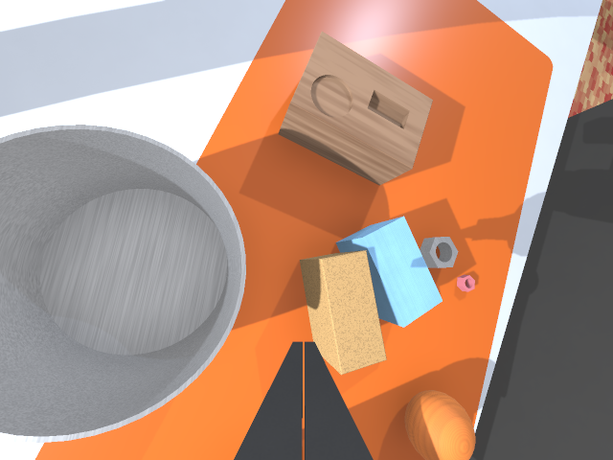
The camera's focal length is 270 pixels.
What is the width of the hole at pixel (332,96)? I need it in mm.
37
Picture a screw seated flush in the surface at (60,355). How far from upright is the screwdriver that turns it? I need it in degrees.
81
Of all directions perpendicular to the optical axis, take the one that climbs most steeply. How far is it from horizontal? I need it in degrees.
18
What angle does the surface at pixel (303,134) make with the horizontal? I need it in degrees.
90
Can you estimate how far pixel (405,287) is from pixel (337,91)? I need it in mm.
174
